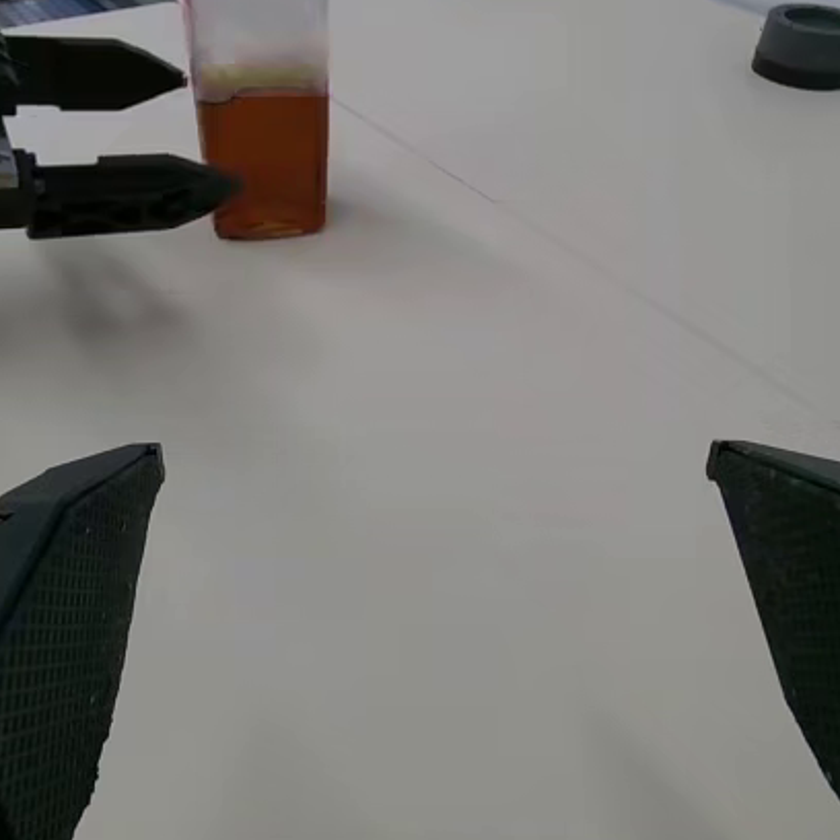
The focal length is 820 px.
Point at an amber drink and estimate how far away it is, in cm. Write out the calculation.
Pixel: (262, 159)
Edges: (192, 70), (328, 70)
Apparent size = 328 - 192 = 136 px
Actual size ~ 5.3 cm
Distance = focal length * actual size / apparent size = 820 * 5.3 / 136 = 32.0 cm
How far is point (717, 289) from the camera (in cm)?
34.2
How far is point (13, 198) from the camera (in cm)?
26.0
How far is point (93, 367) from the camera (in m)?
0.29
